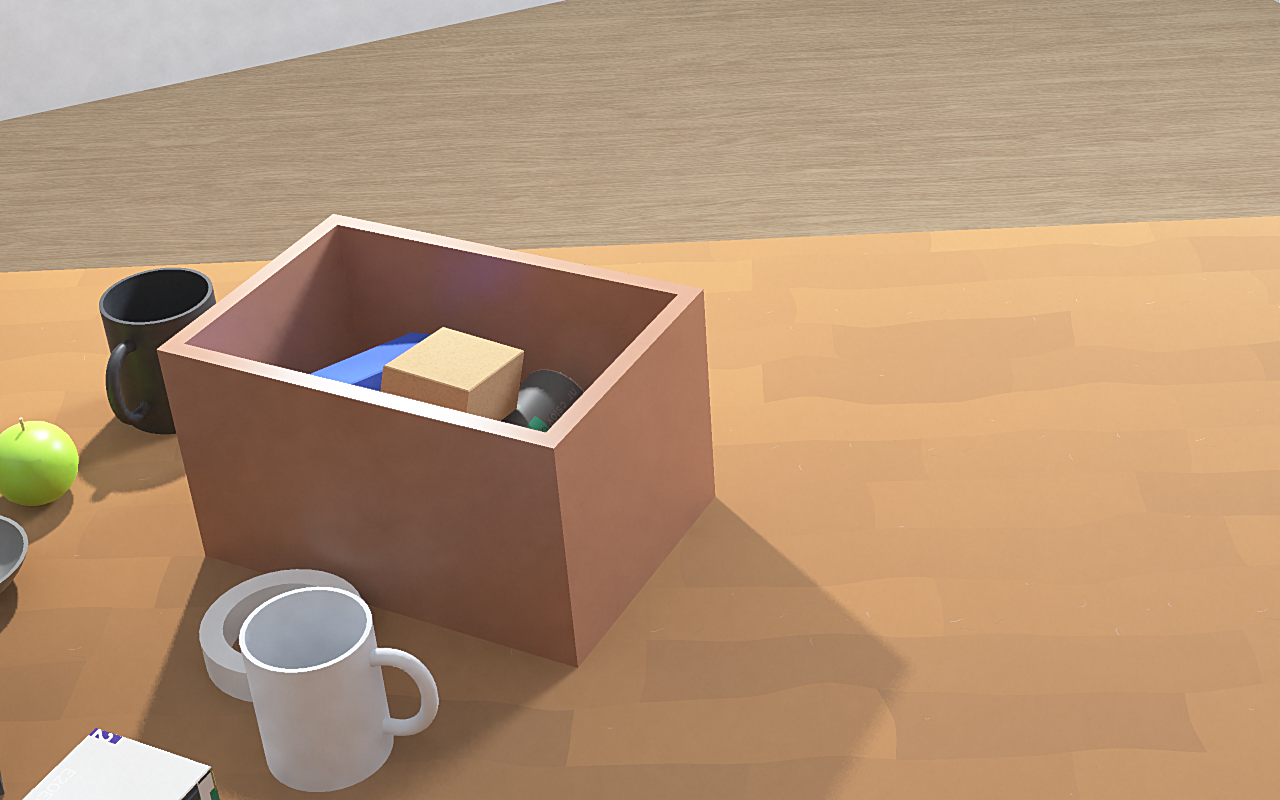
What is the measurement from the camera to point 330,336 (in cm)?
144.1

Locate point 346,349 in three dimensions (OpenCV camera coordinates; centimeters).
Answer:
(-21.7, -3.7, 146.3)

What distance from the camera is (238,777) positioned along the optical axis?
119.3 cm

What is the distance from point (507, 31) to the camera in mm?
4553

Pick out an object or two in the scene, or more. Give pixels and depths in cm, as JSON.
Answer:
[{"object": "box", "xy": [458, 374], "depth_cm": 126.1}]

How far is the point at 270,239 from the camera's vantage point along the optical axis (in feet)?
12.374

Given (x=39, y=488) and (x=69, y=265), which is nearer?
(x=39, y=488)

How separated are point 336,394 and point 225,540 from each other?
0.193 m

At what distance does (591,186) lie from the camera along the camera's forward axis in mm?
3867

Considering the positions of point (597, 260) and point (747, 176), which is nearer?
point (597, 260)

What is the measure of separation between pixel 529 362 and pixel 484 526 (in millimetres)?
203

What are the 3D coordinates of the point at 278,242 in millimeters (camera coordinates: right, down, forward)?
(-688, -300, 3759)

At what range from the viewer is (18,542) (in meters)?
1.374

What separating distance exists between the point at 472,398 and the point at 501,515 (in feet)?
0.270

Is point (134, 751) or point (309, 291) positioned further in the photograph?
point (309, 291)

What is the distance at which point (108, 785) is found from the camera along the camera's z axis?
1.136 metres

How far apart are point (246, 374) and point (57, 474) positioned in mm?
244

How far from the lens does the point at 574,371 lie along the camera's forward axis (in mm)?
1385
